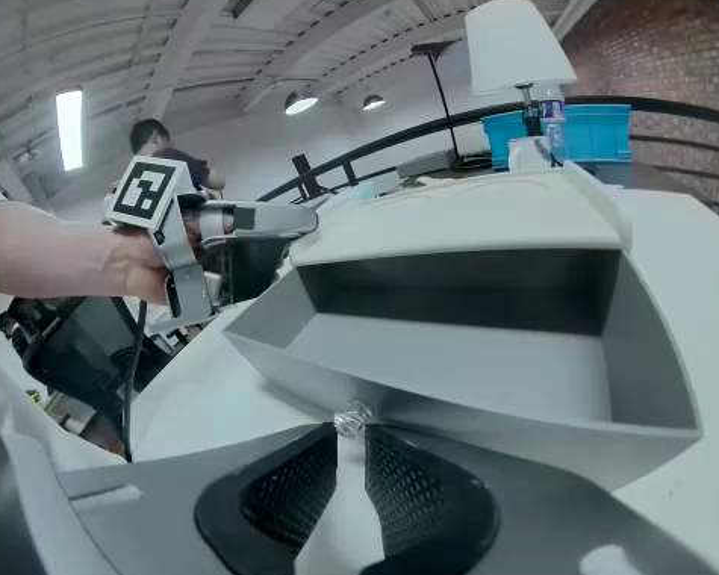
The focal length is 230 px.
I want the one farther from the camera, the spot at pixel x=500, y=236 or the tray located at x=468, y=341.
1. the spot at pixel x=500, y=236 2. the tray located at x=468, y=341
2. the tray located at x=468, y=341
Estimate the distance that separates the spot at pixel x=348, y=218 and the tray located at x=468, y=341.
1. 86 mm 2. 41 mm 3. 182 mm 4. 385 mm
3. 182 mm
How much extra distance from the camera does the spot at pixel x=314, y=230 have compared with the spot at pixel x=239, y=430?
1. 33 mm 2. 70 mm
2. 70 mm
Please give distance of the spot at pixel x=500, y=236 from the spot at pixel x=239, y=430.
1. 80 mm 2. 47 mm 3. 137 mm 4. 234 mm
4. 234 mm
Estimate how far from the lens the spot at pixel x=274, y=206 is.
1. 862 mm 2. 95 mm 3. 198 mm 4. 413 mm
3. 198 mm
